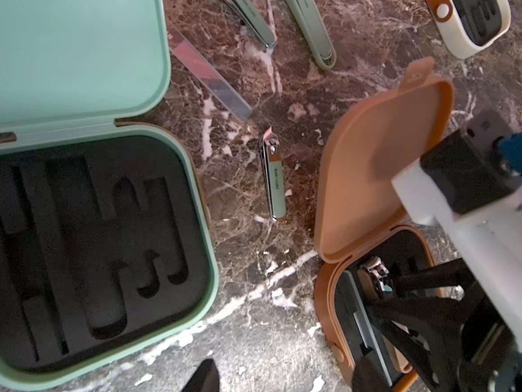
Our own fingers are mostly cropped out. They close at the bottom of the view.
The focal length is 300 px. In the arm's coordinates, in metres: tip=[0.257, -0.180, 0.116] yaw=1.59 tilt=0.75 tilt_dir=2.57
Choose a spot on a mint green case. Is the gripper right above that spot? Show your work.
Mint green case: at (18, 40)
Spot straight below the gripper: (208, 313)
Gap right in the image ≈ -0.093 m
Gap up in the image ≈ 0.120 m
Image right, in the arm's axes = (cos(yaw), sin(yaw)) = (cos(1.59), sin(1.59)) = (-0.019, 1.000)
Image up, in the arm's axes = (-sin(yaw), cos(yaw)) = (-1.000, -0.019)
Move = gap right × image right + gap up × image up = -0.093 × (-0.019, 1.000) + 0.120 × (-1.000, -0.019) = (-0.118, -0.095) m
Goal = tip + move = (0.257, -0.180) + (-0.118, -0.095) = (0.139, -0.275) m
Distance to move = √((-0.118)² + (-0.095)²) = 0.151 m
Lined up (within 0.02 m)? 0.151 ≥ 0.02, so no
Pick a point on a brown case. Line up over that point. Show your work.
Brown case: at (392, 127)
Spot straight below the gripper: (208, 313)
Gap right in the image ≈ 0.084 m
Gap up in the image ≈ 0.100 m
Image right, in the arm's axes = (cos(yaw), sin(yaw)) = (cos(1.59), sin(1.59)) = (-0.019, 1.000)
Image up, in the arm's axes = (-sin(yaw), cos(yaw)) = (-1.000, -0.019)
Move = gap right × image right + gap up × image up = 0.084 × (-0.019, 1.000) + 0.100 × (-1.000, -0.019) = (-0.102, 0.082) m
Goal = tip + move = (0.257, -0.180) + (-0.102, 0.082) = (0.155, -0.098) m
Distance to move = √((-0.102)² + 0.082²) = 0.131 m
Already lined up (within 0.02 m)? 0.131 ≥ 0.02, so no
